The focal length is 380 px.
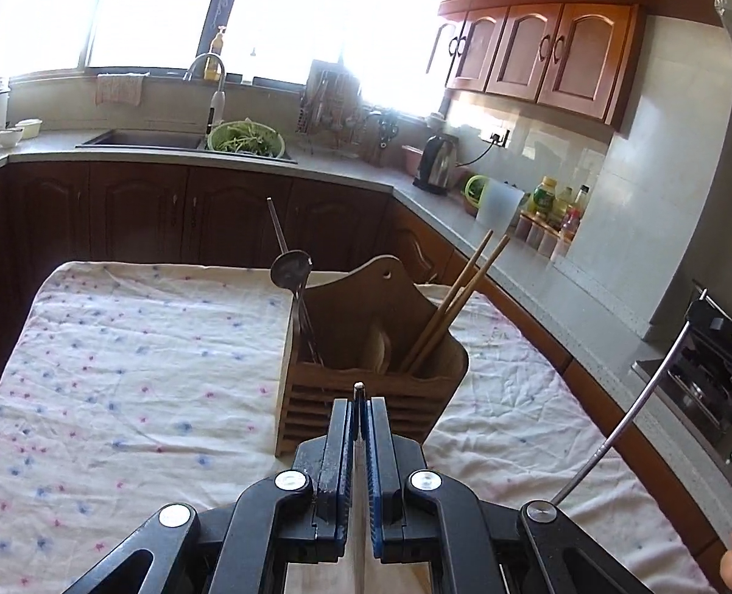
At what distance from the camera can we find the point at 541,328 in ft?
2.31

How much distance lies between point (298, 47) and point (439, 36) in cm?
70.5

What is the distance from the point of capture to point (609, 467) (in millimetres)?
407

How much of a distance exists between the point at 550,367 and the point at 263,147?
1242 millimetres

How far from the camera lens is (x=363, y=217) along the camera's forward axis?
1.38 meters

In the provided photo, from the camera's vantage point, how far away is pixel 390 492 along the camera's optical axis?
74 mm

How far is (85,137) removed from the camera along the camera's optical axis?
106.6 centimetres

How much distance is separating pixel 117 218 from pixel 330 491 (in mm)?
1318

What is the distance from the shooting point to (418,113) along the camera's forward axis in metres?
1.92

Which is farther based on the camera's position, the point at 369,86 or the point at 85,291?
the point at 369,86

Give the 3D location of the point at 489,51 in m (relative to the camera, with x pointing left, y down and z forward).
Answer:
(-0.503, -0.990, 1.218)

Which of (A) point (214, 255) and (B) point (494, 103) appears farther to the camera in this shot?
(B) point (494, 103)

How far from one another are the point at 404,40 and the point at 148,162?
1.49m

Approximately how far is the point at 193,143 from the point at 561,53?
54.59 inches

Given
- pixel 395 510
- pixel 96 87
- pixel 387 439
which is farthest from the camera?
pixel 96 87

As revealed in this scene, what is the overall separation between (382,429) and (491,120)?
189.9 cm

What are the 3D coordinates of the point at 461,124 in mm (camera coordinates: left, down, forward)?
(-531, -958, 1886)

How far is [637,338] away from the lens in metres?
0.74

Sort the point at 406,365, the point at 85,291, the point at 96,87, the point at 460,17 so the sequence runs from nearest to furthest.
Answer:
the point at 406,365 < the point at 85,291 < the point at 96,87 < the point at 460,17

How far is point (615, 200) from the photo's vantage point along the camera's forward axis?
0.84m

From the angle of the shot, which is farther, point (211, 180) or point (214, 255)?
point (214, 255)

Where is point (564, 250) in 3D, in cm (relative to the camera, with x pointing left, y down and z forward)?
(-60.6, -14.6, 102.8)

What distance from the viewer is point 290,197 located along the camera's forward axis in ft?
4.08
